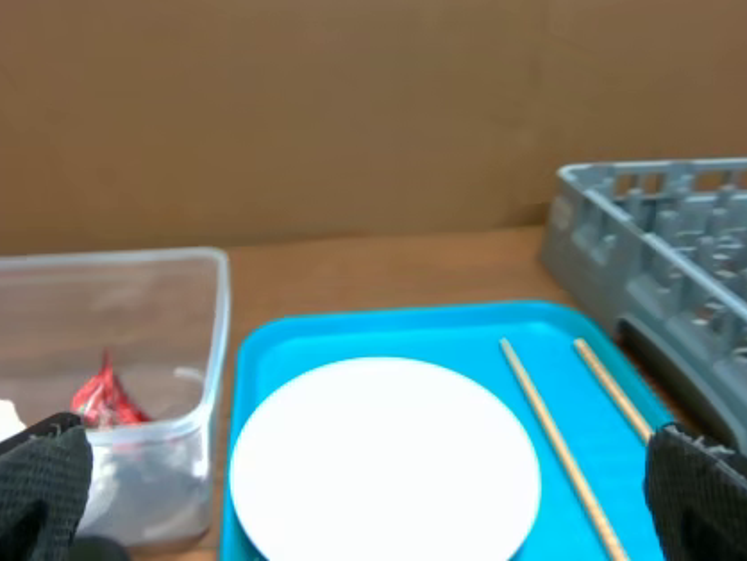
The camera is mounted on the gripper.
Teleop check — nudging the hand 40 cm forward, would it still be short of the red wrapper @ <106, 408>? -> No.
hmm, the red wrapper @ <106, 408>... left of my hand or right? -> Left.
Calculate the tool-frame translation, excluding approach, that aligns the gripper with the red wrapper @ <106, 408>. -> Left by 17.9 cm, then down by 20.0 cm.
